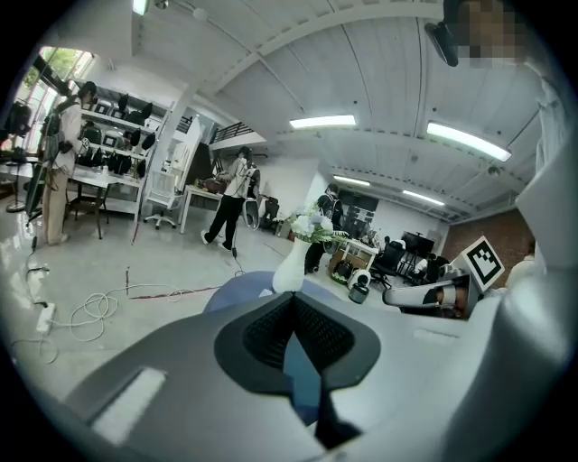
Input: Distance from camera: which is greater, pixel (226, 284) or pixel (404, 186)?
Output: pixel (404, 186)
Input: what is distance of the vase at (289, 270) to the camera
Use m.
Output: about 0.41 metres
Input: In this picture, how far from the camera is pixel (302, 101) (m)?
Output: about 1.87 metres
